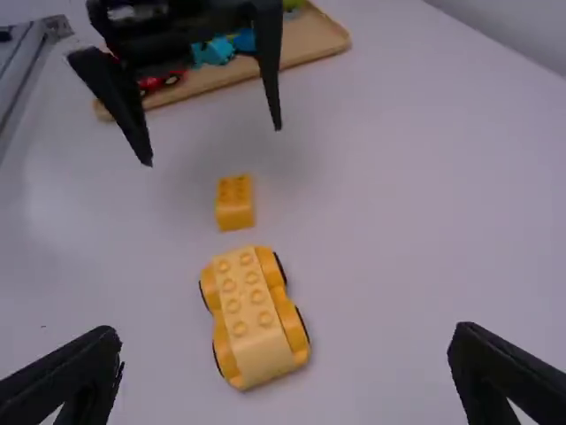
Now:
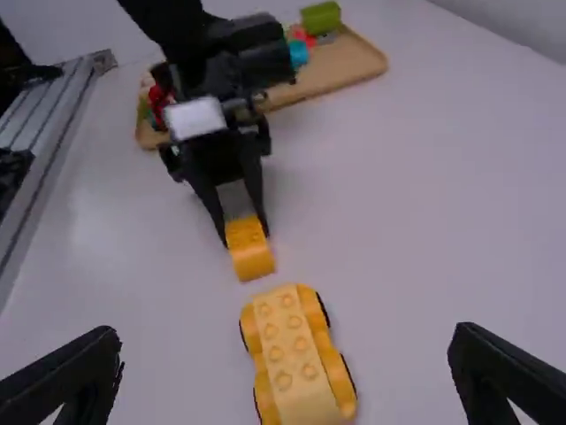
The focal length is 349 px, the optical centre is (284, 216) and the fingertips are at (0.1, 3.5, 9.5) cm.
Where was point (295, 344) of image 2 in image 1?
[252, 297]
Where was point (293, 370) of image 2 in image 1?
[249, 319]
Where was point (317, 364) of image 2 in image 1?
[272, 314]
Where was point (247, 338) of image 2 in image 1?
[206, 296]
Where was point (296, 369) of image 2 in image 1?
[252, 318]
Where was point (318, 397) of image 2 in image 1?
[273, 343]
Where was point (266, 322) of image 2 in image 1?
[225, 277]
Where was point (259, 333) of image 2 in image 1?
[218, 288]
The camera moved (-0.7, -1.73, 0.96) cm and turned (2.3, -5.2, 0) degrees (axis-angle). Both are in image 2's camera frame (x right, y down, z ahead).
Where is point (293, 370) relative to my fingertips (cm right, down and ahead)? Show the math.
In image 1: (249, 319)
Lens distortion: small
With the camera's turn undone = (249, 319) rotated by (-2.3, 5.2, 0) degrees = (281, 334)
Shift in y = 334 - 370 = -36 px
Pixels from centre = 334 - 216 = 118 px
Depth = (focal length * move down - pixels from centre * move ahead) / shift = (349 * (-1.73) - 118 * 0.96) / (-36) = (-603.77 - 113.28) / (-36) = -717.05 / (-36) = 19.9 cm
Right of the camera = (x - centre x) * depth / focal length = (293 - 284) * 19.9 / 349 = 0.5 cm
Down from the camera = (y - centre y) * depth / focal length = (370 - 216) * 19.9 / 349 = 8.8 cm
From the fingertips = (right, down, depth) - fingertips = (0.5, 8.8, 19.9) - (0.1, 3.5, 9.5) = (0.4, 5.3, 10.4) cm
Would the fingertips close on that exact spot? no
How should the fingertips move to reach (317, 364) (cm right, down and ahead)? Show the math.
In image 1: (272, 314)
Lens distortion: small
With the camera's turn undone = (272, 314) rotated by (-2.3, 5.2, 0) degrees = (304, 329)
Shift in y = 329 - 364 = -35 px
Pixels from centre = 329 - 216 = 113 px
Depth = (focal length * move down - pixels from centre * move ahead) / shift = (349 * (-1.73) - 113 * 0.96) / (-35) = (-603.77 - 108.48) / (-35) = -712.25 / (-35) = 20.4 cm
Right of the camera = (x - centre x) * depth / focal length = (317 - 284) * 20.4 / 349 = 1.9 cm
Down from the camera = (y - centre y) * depth / focal length = (364 - 216) * 20.4 / 349 = 8.7 cm
From the fingertips = (right, down, depth) - fingertips = (1.9, 8.7, 20.4) - (0.1, 3.5, 9.5) = (1.8, 5.2, 10.9) cm
Would the fingertips close on that exact spot? no
